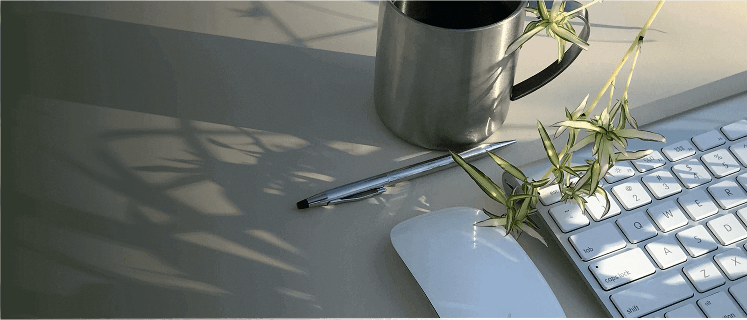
how long is the keyboard key near [622, 268] actually, not in the image
Use cm. Round it.
3
Which is of larger size, the pen clip or the silver ballpoint pen?
silver ballpoint pen
